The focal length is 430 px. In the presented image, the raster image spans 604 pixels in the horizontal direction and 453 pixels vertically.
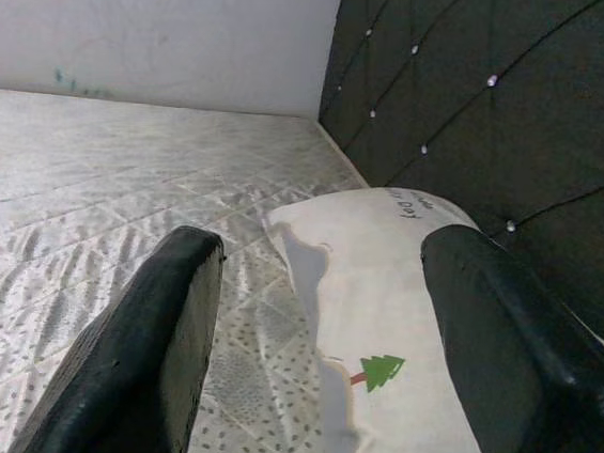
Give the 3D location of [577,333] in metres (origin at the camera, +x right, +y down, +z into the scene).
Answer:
(0.041, 0.016, 0.066)

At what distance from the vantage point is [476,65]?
740 mm

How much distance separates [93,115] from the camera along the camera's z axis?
118.4 cm

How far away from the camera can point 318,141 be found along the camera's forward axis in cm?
131.1

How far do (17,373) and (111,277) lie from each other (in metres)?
0.188

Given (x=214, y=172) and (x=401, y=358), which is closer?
(x=401, y=358)

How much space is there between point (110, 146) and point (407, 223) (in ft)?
2.506

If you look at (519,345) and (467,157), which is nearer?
(519,345)

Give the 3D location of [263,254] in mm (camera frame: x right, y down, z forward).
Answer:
(-69, 50, 778)

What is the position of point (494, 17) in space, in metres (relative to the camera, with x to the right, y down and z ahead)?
(0.313, -0.341, 0.708)

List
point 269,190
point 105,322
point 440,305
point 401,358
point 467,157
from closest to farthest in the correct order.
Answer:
point 105,322
point 440,305
point 401,358
point 467,157
point 269,190

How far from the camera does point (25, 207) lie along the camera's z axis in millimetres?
764

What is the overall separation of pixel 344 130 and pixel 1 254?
2.920ft

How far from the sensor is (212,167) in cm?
103.9

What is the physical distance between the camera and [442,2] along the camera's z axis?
838 mm

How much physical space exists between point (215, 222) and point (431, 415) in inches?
21.61

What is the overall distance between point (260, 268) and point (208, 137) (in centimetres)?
58.1

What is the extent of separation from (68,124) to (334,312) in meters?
0.935

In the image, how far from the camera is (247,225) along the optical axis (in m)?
0.846

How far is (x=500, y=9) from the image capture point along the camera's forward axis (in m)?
0.699

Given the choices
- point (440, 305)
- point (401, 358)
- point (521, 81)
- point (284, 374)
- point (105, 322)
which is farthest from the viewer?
point (521, 81)

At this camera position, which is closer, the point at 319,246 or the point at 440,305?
the point at 440,305

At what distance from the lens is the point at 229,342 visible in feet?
1.944
